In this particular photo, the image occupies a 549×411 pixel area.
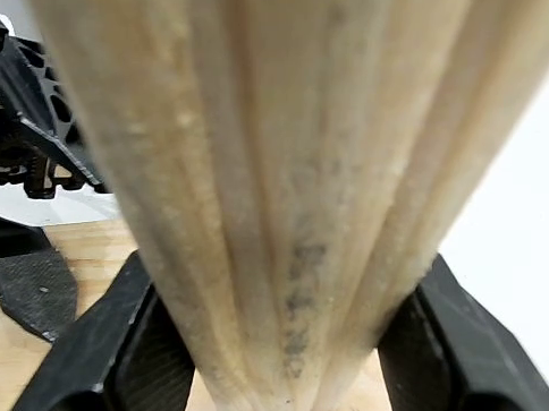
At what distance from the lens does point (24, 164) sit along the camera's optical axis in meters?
0.165

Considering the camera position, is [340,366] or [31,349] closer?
[340,366]

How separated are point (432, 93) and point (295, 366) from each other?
55 mm

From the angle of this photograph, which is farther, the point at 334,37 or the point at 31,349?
the point at 31,349

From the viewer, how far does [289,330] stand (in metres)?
0.060

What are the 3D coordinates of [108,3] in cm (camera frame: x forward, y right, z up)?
(3.2, -1.5, 1.8)

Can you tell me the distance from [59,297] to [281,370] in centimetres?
12.4

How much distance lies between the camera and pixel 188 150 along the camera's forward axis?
41 mm

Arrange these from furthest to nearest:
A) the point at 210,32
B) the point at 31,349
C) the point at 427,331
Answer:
the point at 31,349
the point at 427,331
the point at 210,32

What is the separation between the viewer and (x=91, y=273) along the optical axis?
0.553 ft

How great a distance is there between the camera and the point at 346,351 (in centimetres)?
7.0

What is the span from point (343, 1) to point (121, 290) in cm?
5.8

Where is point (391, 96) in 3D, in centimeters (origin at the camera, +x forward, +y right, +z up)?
(3.9, 1.3, 1.2)

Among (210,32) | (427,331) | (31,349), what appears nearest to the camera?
(210,32)

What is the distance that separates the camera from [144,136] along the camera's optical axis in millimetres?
40

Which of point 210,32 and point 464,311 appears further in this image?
point 464,311

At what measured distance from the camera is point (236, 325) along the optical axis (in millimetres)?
61

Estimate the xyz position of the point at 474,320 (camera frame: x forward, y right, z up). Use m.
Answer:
(0.055, 0.033, -0.019)

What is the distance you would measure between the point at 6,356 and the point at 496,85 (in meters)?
0.190

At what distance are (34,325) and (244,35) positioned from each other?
0.152m

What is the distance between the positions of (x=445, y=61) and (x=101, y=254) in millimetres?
180

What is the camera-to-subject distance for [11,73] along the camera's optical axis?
0.458 ft

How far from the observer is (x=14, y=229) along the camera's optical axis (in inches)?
6.43
